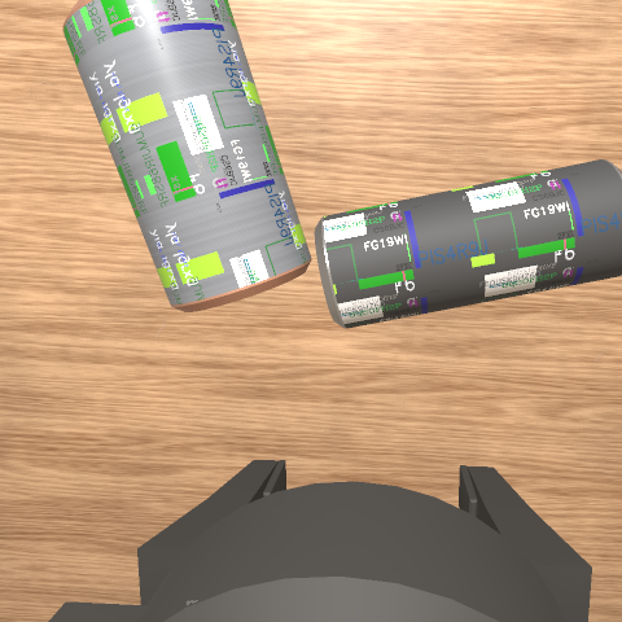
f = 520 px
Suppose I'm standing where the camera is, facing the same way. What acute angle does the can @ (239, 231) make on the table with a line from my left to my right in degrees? 72
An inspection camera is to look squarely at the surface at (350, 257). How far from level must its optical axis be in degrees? 70
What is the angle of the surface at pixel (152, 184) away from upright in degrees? 69
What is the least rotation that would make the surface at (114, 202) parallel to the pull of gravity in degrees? 90
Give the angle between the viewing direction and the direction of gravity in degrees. 15
